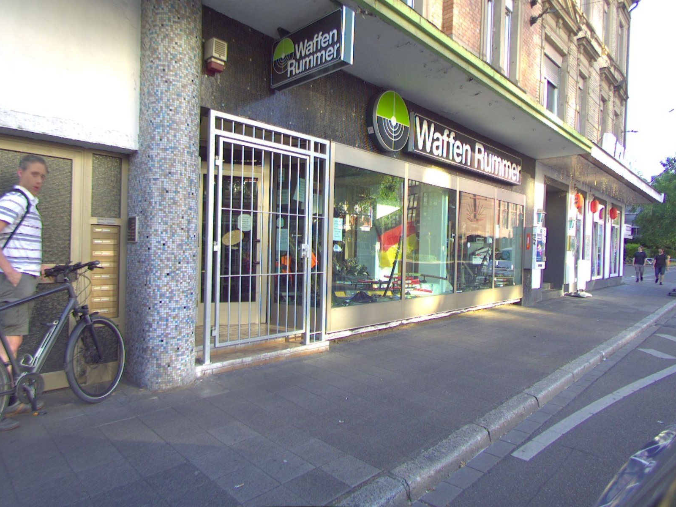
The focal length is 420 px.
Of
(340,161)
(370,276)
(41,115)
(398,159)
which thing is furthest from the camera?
(370,276)

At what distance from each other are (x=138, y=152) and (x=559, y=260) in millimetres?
13230

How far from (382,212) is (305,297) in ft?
10.6

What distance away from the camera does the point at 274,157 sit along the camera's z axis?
5.68 metres

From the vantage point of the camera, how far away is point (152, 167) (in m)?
3.74

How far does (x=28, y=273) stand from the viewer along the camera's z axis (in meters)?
3.01

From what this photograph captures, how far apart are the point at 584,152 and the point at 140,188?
35.1 feet

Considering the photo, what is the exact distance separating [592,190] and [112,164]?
53.0 feet

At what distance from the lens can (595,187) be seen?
52.1ft

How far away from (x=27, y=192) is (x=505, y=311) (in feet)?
29.6

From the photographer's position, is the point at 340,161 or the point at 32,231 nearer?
the point at 32,231

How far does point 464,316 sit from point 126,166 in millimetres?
6723

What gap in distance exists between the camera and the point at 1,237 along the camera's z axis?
296cm

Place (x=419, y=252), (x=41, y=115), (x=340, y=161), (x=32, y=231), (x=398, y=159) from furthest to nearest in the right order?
(x=419, y=252) → (x=398, y=159) → (x=340, y=161) → (x=41, y=115) → (x=32, y=231)

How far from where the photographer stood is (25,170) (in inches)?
121

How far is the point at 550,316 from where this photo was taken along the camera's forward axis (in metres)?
9.08

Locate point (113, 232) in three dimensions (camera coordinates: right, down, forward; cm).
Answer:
(-224, -20, 404)

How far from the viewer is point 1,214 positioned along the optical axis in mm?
2884

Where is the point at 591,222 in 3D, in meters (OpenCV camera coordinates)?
(8.99, -1.05, 15.64)

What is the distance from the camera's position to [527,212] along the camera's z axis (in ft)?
35.4

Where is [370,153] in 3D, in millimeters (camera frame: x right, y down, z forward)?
(470, -1399, 6119)

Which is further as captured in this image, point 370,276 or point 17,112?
point 370,276

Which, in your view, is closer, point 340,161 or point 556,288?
point 340,161
